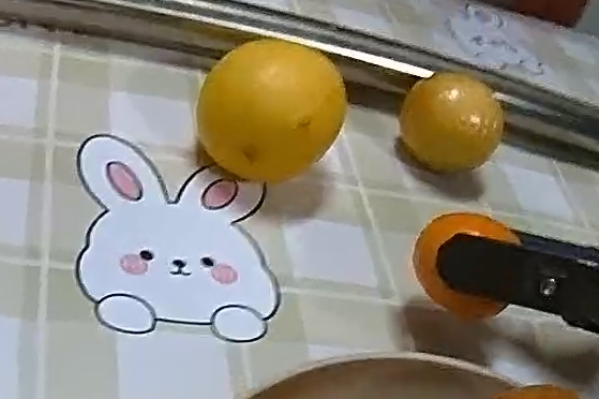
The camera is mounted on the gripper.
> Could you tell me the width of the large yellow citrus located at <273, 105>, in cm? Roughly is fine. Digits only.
5
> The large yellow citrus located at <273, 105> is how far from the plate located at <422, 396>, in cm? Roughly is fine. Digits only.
11
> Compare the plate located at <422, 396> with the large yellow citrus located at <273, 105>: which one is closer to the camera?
plate
